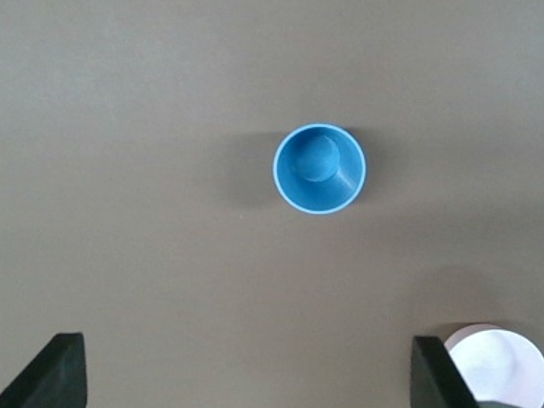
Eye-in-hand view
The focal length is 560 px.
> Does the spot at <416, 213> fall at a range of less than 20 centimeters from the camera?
Nope.
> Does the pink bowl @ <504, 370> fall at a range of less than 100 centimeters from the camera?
Yep.
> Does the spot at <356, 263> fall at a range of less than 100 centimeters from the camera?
Yep.
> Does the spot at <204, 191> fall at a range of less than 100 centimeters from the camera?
Yep.
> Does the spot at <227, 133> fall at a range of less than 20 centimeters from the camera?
Nope.
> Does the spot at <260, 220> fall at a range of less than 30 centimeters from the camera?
Nope.
